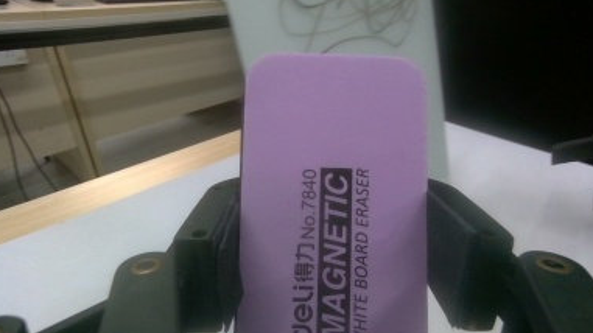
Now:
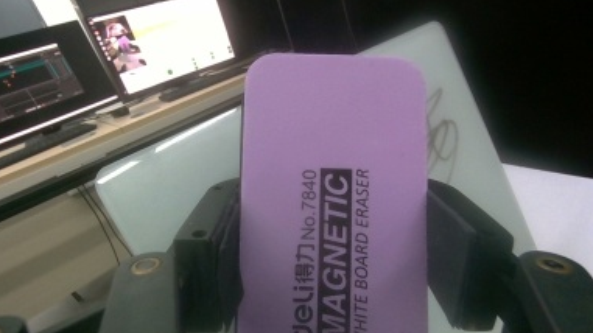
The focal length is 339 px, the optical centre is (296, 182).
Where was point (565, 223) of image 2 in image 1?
[456, 152]
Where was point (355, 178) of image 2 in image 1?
moved
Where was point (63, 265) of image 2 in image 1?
out of view
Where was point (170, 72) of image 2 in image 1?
out of view
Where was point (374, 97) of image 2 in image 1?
moved
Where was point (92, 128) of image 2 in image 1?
[2, 2]
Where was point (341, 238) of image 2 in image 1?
moved
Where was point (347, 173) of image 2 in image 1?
moved
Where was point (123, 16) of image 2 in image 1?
out of view
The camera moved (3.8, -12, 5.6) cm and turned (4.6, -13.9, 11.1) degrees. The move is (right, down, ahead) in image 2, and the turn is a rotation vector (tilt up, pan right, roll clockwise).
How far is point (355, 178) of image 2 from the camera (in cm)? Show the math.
Same point in image 1: it moved, so can't triangulate
Estimated depth ≈ 8.2 cm
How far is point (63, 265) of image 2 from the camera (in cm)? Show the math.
Same point in image 1: out of view, so can't triangulate
Estimated depth ≈ 121.7 cm
